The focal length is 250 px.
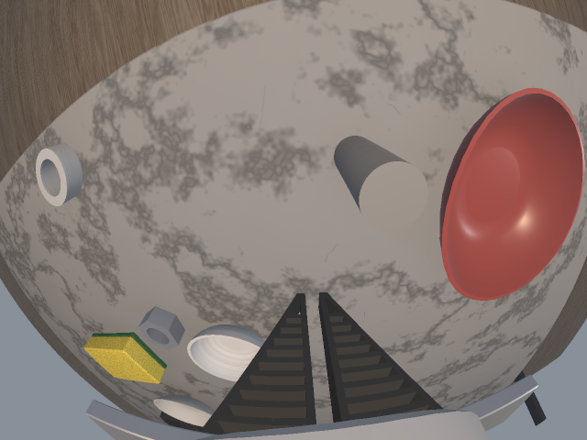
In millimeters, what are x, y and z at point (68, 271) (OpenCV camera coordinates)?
(-257, 59, 196)

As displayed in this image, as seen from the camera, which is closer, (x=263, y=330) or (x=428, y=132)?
(x=428, y=132)

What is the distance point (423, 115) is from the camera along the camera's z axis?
126 mm

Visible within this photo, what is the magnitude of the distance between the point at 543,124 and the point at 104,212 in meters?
0.33

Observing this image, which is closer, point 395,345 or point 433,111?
point 433,111

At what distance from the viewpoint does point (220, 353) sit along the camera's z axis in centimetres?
21.7

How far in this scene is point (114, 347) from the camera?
0.686ft

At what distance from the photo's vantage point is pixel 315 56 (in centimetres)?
11.5

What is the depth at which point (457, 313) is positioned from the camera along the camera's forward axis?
199 millimetres

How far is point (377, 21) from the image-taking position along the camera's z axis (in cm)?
10.3

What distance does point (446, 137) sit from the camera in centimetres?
13.0

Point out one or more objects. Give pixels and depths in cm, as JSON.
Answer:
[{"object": "bowl", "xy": [225, 351], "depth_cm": 21.9}, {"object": "nut", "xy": [164, 324], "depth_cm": 19.1}, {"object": "cylinder", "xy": [381, 183], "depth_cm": 7.7}, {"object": "sponge", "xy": [126, 357], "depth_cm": 20.6}]

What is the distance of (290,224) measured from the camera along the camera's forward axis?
160mm

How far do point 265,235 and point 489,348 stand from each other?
345 mm

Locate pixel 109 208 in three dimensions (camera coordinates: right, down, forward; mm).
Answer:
(-146, -9, 159)

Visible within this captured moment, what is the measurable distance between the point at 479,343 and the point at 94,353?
0.50m

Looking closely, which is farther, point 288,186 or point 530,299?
point 530,299
